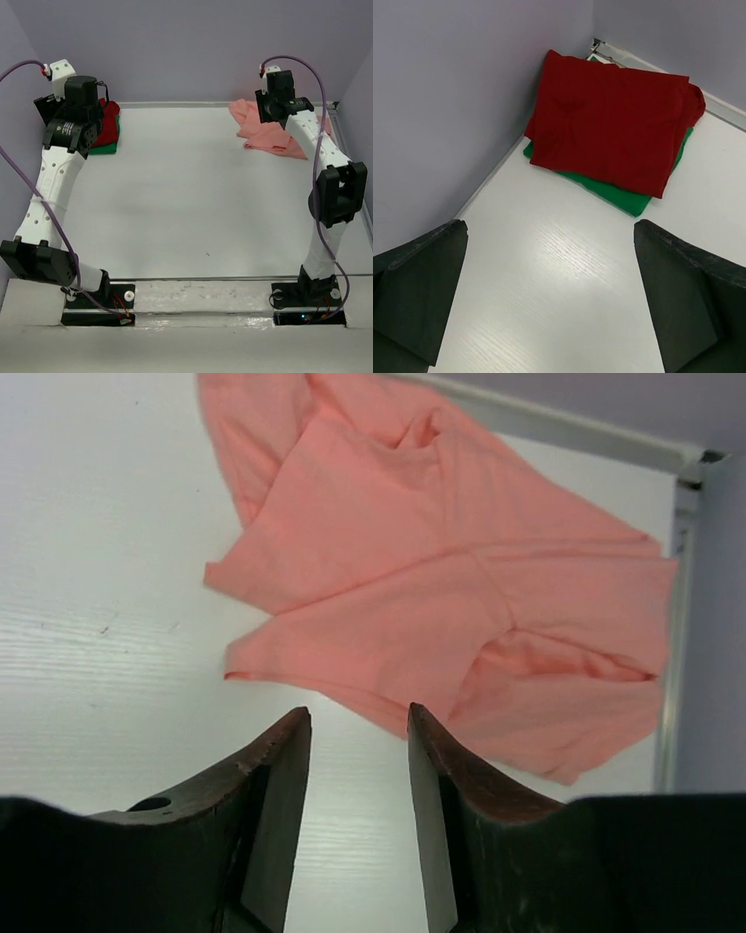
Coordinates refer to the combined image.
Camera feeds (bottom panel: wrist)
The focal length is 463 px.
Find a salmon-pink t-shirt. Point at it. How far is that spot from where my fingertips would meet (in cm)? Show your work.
Where the fingertips would meet: pixel (359, 715), depth: about 14.9 cm
Salmon-pink t-shirt: pixel (454, 595), depth: about 35.5 cm
Ahead = object depth - fingertip depth = 35.5 - 14.9 = 20.6 cm
Right of the fingertips: about 6.7 cm
Down from the fingertips: about -6.6 cm
Total distance = sqrt(ahead^2 + right^2 + down^2) = sqrt(20.6^2 + 6.7^2 + (-6.6)^2) = 22.6 cm
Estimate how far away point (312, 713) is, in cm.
33.7
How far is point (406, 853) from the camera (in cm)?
35.4
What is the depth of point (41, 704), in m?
0.293
